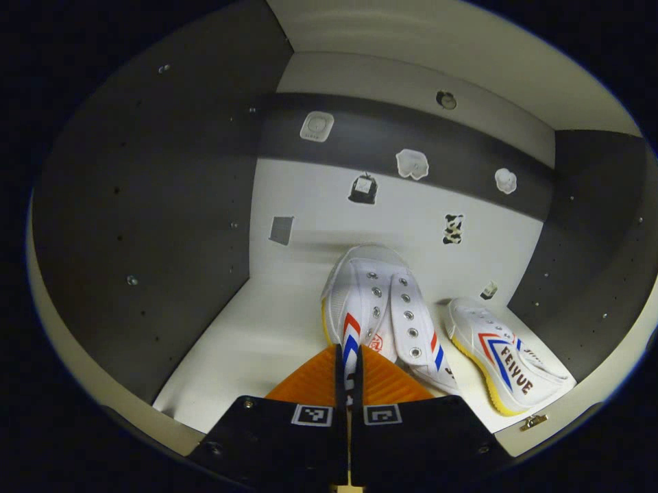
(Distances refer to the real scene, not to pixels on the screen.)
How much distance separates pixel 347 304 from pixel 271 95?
29.4 centimetres

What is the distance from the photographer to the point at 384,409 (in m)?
0.058

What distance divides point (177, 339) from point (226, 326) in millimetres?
74

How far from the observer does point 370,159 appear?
245 mm

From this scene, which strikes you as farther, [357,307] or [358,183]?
[358,183]

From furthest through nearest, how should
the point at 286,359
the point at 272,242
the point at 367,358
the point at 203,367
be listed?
the point at 272,242
the point at 286,359
the point at 203,367
the point at 367,358

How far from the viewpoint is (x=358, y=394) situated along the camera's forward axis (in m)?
0.076

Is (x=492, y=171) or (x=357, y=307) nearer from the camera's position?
(x=357, y=307)

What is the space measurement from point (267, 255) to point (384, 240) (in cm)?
16.8

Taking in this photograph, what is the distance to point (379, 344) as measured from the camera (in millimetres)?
144

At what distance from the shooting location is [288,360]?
7.35 inches

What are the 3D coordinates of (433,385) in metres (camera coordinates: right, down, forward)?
(0.070, 0.111, 0.110)

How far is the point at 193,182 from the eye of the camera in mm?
148

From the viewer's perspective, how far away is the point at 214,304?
22.3cm

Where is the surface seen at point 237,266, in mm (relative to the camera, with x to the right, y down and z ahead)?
(-124, 30, 278)

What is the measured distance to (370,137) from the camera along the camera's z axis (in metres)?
0.233

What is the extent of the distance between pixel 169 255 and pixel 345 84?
0.286 m
